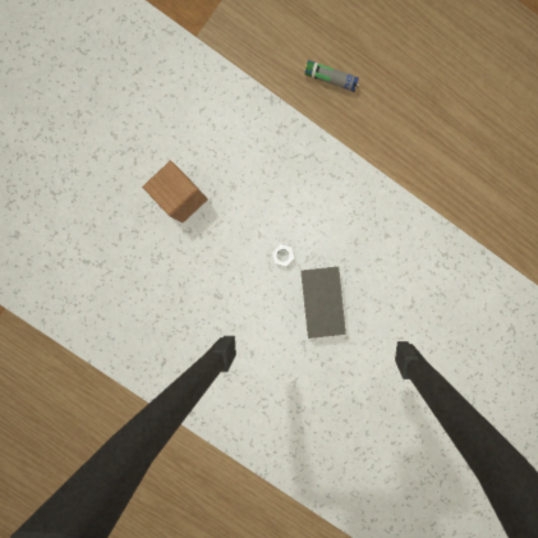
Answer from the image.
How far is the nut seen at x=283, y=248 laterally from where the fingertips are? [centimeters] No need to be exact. Should be 3 centimeters to the left.
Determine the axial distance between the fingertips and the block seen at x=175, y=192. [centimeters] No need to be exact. That'd be 9 centimeters.
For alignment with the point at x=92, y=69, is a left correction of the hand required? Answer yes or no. yes
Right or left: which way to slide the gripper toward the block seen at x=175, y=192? I'd say left.
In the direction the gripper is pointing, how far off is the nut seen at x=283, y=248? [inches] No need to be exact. 4 inches.
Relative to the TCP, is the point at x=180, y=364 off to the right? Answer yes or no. no
